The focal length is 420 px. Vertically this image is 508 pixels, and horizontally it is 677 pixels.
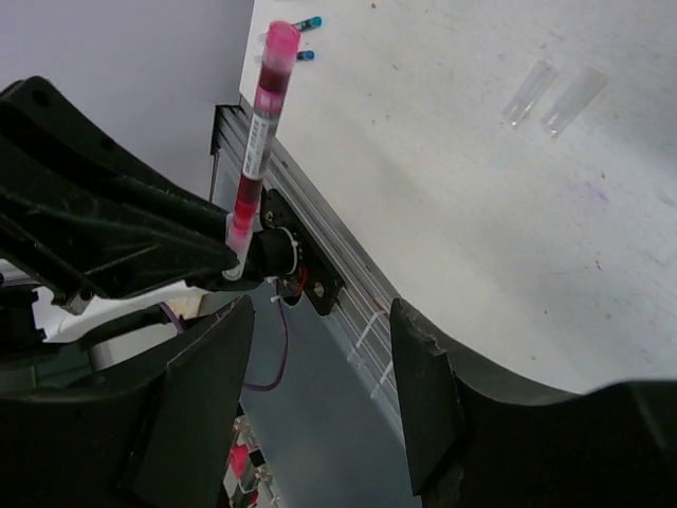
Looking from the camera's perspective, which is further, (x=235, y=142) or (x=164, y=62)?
(x=235, y=142)

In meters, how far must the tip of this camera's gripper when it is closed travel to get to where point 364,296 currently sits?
0.332

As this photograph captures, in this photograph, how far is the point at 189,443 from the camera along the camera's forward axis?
3.47 inches

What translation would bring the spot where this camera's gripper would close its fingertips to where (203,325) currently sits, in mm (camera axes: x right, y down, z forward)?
(-31, 1, -36)

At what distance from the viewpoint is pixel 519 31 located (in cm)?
28.2

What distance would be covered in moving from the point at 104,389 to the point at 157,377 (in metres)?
0.011

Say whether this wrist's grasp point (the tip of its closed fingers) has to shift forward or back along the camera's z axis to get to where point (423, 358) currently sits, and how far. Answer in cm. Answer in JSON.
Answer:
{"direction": "back", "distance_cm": 5.5}

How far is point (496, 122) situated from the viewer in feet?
1.008

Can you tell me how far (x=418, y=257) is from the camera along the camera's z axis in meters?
0.394

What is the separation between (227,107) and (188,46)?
12.1 centimetres

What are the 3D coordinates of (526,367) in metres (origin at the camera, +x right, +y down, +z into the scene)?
(0.145, 0.083, 0.318)

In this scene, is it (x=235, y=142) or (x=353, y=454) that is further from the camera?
(x=235, y=142)

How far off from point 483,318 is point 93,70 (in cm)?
60.9

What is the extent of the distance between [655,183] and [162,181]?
0.883 feet

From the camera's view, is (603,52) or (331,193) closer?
(603,52)

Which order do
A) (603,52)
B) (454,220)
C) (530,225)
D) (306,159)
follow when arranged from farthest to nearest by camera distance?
(306,159) → (454,220) → (530,225) → (603,52)

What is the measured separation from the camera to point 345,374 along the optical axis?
0.529 meters

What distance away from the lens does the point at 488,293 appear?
336 millimetres

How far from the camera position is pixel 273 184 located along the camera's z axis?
61.3 cm

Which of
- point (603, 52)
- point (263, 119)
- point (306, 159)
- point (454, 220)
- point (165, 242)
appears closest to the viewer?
point (263, 119)

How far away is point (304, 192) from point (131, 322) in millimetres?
1623

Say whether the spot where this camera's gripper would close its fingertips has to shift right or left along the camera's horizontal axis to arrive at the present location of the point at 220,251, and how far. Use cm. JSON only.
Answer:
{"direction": "left", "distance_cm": 5.0}

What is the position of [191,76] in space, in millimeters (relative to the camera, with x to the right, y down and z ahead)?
(-234, -292, 655)

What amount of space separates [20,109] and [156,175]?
6.0 centimetres

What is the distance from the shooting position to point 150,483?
0.237 ft

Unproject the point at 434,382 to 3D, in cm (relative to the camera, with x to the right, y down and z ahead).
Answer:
(2.0, 2.5, 8.5)

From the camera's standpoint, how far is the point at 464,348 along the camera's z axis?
9.8cm
